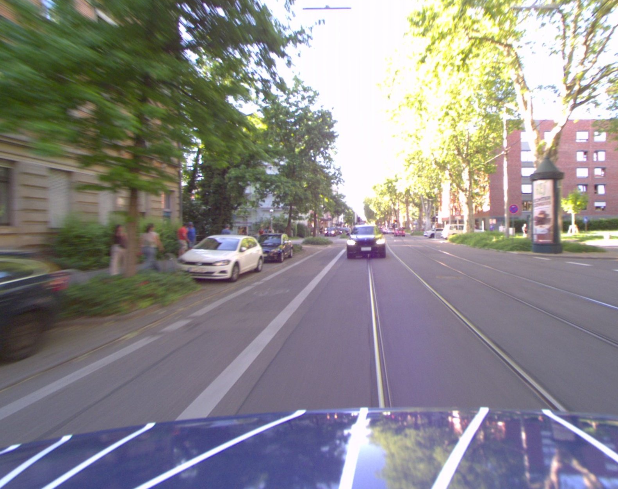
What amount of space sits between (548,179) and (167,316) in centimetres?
1855

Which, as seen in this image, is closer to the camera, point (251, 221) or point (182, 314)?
point (182, 314)

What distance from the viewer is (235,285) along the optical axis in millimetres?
11874

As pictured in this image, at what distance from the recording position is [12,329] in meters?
5.18

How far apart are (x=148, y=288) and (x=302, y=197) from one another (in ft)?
47.2

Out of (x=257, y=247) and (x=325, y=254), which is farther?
(x=325, y=254)

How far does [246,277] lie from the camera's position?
1362cm

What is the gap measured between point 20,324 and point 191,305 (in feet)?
13.2

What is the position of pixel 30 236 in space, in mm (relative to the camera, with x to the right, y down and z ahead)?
(-8725, -304, 13013)

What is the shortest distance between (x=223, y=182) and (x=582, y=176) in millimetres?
63561

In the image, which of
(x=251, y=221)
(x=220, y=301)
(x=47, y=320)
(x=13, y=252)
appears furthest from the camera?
(x=251, y=221)

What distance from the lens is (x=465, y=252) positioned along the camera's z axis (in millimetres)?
21204

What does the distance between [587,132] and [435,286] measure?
224 ft

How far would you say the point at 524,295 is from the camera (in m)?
7.75

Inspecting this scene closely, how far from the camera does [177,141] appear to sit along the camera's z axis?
7828mm

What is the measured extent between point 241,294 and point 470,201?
31626 millimetres

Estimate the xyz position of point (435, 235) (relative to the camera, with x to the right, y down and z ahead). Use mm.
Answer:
(17407, -1245, 45955)

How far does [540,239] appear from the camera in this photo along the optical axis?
17.4 metres

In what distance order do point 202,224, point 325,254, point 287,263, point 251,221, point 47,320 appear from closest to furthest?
point 47,320 < point 287,263 < point 325,254 < point 202,224 < point 251,221

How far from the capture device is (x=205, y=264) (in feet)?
36.8

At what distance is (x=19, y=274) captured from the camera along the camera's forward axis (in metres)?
5.43

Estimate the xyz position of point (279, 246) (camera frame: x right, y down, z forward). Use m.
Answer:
(-1.30, 0.07, 18.18)

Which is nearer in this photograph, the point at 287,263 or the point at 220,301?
the point at 220,301
